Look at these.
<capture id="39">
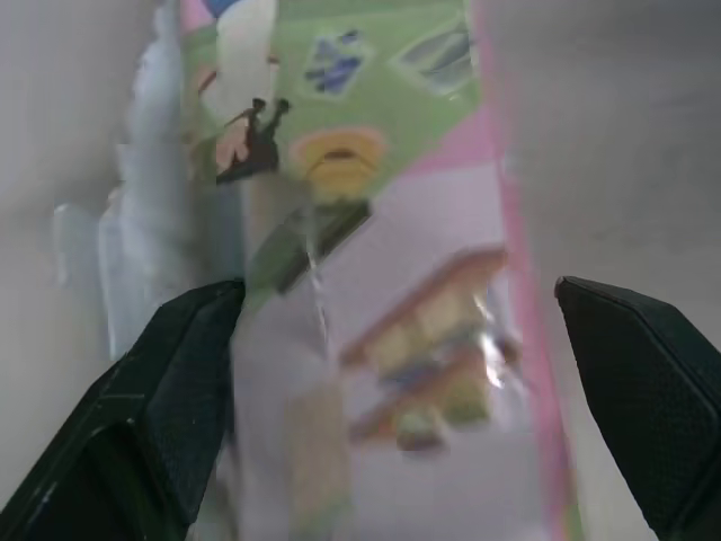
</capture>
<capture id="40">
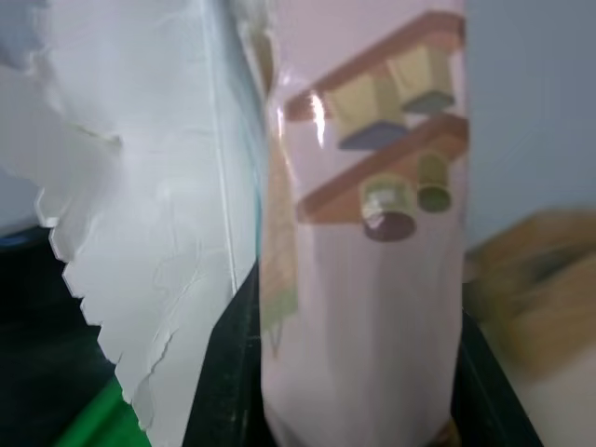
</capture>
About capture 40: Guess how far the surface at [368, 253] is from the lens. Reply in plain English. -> In camera coordinates, the surface at [368, 253] has a depth of 6.5 cm.
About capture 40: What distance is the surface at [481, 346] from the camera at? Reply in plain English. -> Judging by eye, the surface at [481, 346] is 7.5 cm from the camera.
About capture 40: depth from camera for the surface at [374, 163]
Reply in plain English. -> Measured from the camera, the surface at [374, 163] is 6.6 cm away.
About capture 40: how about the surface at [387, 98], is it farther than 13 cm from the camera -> no
